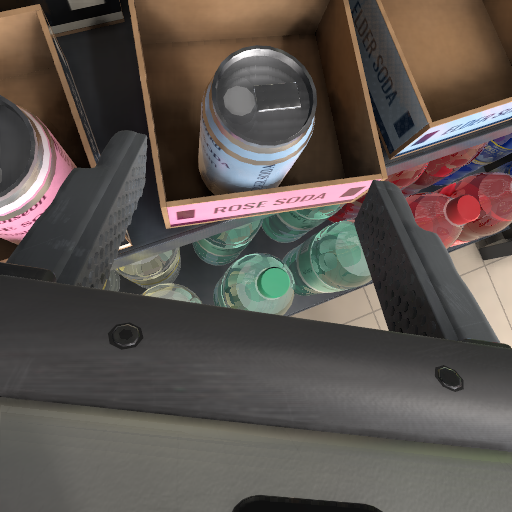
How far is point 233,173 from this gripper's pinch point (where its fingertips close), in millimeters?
57

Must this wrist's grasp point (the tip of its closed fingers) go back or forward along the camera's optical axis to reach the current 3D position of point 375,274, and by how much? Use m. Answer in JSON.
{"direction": "back", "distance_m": 0.018}

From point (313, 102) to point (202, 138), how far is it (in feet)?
0.189

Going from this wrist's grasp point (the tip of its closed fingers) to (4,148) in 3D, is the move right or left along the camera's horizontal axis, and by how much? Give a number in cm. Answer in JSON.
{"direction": "left", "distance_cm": 9.9}

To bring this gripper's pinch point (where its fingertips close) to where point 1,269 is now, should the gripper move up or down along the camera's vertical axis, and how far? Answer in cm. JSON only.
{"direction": "down", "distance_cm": 2.9}

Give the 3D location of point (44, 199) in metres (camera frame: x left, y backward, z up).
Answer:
(0.089, -0.175, 0.024)

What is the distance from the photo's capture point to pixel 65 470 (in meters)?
0.044

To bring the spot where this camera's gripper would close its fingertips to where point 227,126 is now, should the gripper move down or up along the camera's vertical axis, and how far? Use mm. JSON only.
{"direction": "up", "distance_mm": 27}

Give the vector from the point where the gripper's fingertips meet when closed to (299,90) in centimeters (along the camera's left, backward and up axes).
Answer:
(-1.9, -3.6, 4.7)

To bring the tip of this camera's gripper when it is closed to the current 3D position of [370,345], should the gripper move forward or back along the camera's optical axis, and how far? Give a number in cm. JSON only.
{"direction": "back", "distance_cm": 8.2}

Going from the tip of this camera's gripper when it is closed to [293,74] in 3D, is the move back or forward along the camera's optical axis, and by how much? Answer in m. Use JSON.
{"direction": "forward", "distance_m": 0.036}

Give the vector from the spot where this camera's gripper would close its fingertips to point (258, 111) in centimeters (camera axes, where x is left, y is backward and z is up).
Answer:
(0.0, -3.0, 3.6)

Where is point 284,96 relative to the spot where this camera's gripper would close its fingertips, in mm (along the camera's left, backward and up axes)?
(-12, -32, 43)

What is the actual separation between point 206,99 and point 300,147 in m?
0.047

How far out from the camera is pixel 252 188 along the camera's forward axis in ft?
0.730

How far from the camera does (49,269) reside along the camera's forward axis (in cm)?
8.2

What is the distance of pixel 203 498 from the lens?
45 mm

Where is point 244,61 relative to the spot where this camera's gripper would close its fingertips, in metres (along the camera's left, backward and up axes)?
(0.006, -0.033, 0.059)

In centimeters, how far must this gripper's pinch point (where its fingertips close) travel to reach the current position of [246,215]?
11.0

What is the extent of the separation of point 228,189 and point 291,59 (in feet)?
0.247
